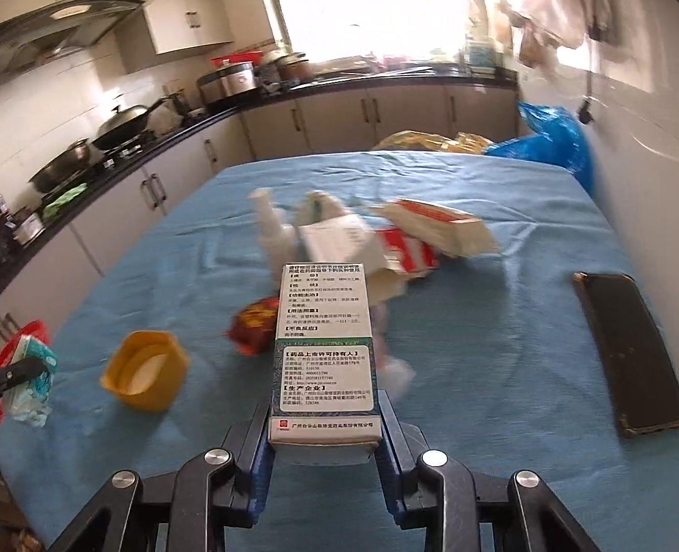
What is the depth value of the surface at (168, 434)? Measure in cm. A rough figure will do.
That's 19 cm.

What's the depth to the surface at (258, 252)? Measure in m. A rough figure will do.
Approximately 0.35 m.

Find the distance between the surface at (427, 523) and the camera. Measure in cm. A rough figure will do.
It's about 6 cm away.

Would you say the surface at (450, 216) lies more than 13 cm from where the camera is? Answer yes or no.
yes

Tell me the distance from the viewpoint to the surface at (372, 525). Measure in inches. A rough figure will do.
It's 5 in away.

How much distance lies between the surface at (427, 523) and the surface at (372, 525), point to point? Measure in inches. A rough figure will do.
Best guess: 4 in.

